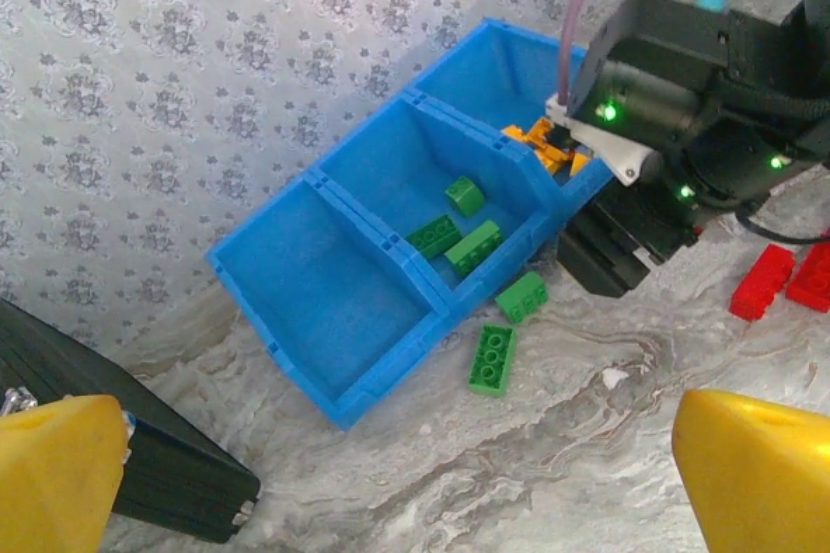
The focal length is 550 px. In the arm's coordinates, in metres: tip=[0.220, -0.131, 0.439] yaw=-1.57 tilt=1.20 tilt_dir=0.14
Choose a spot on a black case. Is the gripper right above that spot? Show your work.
Black case: at (187, 486)
Going straight down, the gripper lands: below the picture
Offset right in the picture ≈ -0.294 m
Offset up in the picture ≈ 0.098 m
Picture right, in the arm's axes = (cos(yaw), sin(yaw)) = (cos(-1.57), sin(-1.57)) = (0.001, -1.000)
Picture up, in the arm's axes = (-sin(yaw), cos(yaw)) = (1.000, 0.001)
Move = offset right × picture right + offset up × picture up = -0.294 × (0.001, -1.000) + 0.098 × (1.000, 0.001) = (0.098, 0.294) m
New position = tip + move = (0.220, -0.131) + (0.098, 0.294) = (0.318, 0.163) m
Distance to move = √(0.098² + 0.294²) = 0.310 m
Lined up (within 0.02 m)? 0.310 ≥ 0.02, so no
